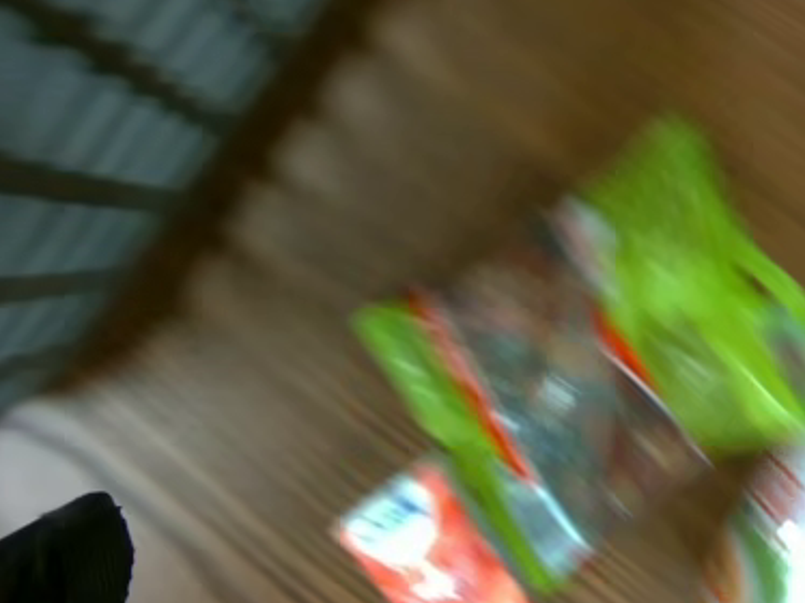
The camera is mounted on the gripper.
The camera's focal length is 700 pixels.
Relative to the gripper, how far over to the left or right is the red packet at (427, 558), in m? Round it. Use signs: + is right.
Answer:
-0.02
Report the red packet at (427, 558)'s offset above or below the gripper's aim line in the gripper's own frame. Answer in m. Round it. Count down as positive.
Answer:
0.15
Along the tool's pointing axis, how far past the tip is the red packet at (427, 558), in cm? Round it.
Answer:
13
